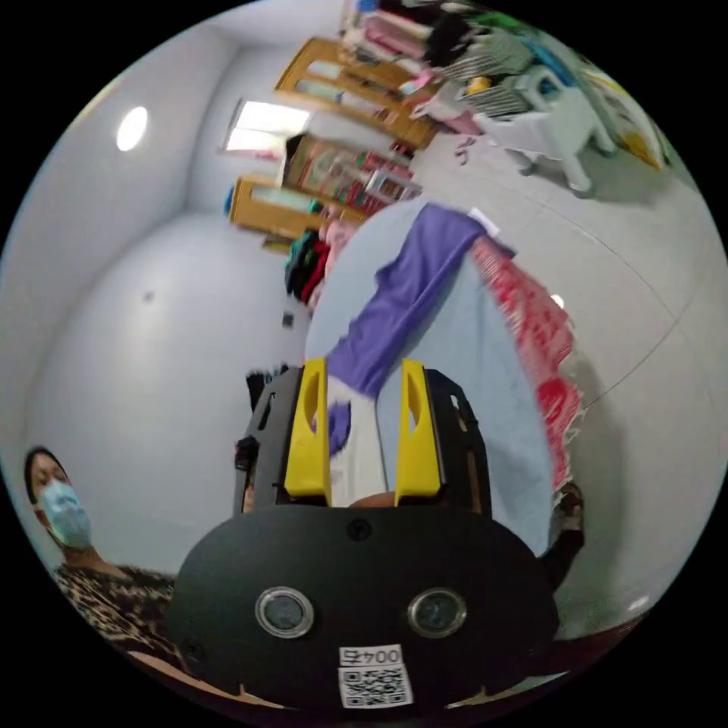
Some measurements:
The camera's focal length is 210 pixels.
(1) how far away is the spot at pixel (283,548) from the spot at pixel (263,519)
Answer in millimeters.
Solution: 10 mm or so.
(2) How far away from the viewer does the spot at pixel (263,519) sit in millimeters?
Solution: Its depth is about 45 mm.
(3) Distance from the spot at pixel (341,534) to the spot at pixel (447,516) in millimeters?
Solution: Best guess: 28 mm.
(4) Depth of the spot at pixel (407,536) from the viewer in millimeters?
Solution: Roughly 43 mm.
(5) Work out how far the spot at pixel (295,519) is from the camera's viewpoint. Answer in millimeters.
Solution: The spot at pixel (295,519) sits about 46 mm away.
